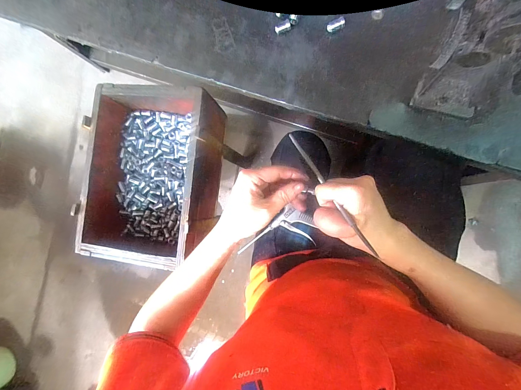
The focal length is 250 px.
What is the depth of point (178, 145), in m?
0.491
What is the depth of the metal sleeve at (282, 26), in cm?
39.8
